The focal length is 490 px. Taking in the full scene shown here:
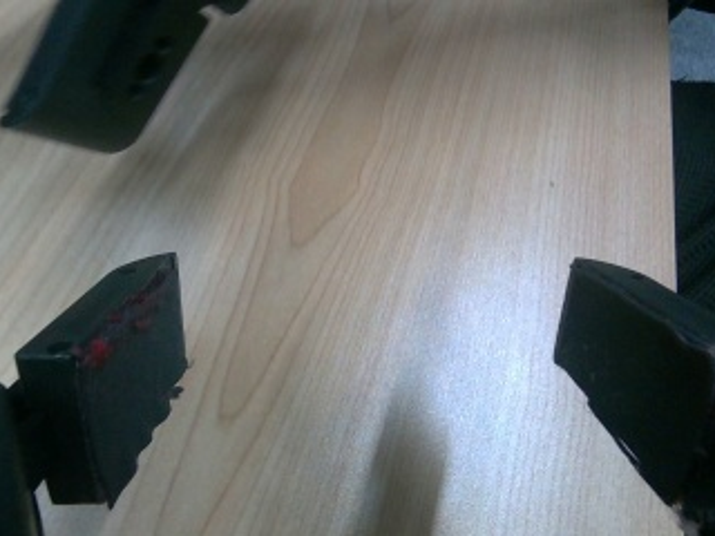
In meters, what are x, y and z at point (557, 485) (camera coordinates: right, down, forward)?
(0.054, 0.059, 0.135)

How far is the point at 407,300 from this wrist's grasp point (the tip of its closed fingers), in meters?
0.044

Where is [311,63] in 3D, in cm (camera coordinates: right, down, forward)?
(-1.9, -8.6, 20.2)

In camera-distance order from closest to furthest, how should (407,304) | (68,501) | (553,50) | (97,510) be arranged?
(68,501), (97,510), (407,304), (553,50)

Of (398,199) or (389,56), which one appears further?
(389,56)

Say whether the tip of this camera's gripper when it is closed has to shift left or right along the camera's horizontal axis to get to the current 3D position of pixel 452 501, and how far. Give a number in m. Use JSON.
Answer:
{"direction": "right", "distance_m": 0.023}

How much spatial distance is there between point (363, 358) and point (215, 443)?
1.87 inches

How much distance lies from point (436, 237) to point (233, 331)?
0.075 metres

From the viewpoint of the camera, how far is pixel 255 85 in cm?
19.2

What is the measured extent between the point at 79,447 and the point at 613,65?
0.825 ft

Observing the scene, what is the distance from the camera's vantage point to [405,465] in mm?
131

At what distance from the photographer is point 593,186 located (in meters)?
0.189

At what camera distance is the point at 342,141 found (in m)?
0.184

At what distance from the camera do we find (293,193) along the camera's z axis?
0.169 metres

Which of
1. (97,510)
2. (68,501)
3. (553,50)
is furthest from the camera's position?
(553,50)

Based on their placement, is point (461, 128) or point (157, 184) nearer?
point (157, 184)

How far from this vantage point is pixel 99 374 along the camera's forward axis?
0.066 m

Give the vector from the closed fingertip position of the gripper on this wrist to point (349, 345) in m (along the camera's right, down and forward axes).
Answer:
(-0.005, 0.016, 0.032)

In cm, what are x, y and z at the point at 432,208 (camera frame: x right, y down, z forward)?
(2.6, -2.1, 17.4)

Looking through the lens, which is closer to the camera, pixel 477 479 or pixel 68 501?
pixel 68 501

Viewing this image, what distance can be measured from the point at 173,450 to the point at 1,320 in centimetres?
6.5

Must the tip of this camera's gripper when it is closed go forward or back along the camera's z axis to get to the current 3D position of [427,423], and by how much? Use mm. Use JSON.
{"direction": "forward", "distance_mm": 24}

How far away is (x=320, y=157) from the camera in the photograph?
179 millimetres

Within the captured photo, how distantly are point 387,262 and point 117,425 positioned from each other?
0.104 metres

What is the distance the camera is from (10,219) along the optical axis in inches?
5.89

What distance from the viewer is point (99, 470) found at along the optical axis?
6.6 centimetres

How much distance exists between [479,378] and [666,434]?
72 millimetres
